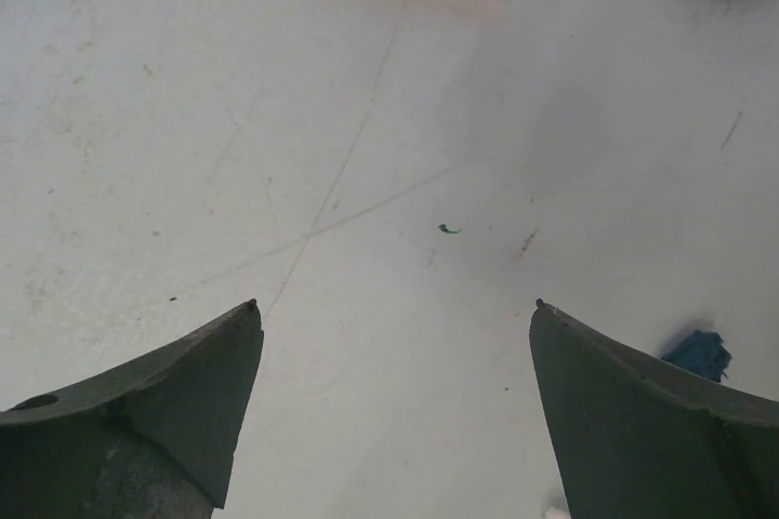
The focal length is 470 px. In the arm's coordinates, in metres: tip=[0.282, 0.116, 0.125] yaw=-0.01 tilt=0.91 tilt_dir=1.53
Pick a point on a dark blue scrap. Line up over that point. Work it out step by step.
Dark blue scrap: at (700, 356)
Going straight down, the gripper lands at: (387, 292)
Error right in the picture ≈ 0.177 m
Error up in the picture ≈ -0.036 m
Picture right, in the arm's axes = (cos(yaw), sin(yaw)) = (cos(-0.01), sin(-0.01)) = (1.000, -0.010)
Picture up, in the arm's axes = (-sin(yaw), cos(yaw)) = (0.010, 1.000)
Move = error right × picture right + error up × picture up = 0.177 × (1.000, -0.010) + (-0.036) × (0.010, 1.000) = (0.177, -0.038) m
New position = tip + move = (0.282, 0.116) + (0.177, -0.038) = (0.459, 0.078) m
Length of the move = √(0.177² + (-0.038)²) = 0.181 m
Lined up to begin with (within 0.02 m)? 0.181 ≥ 0.02, so no
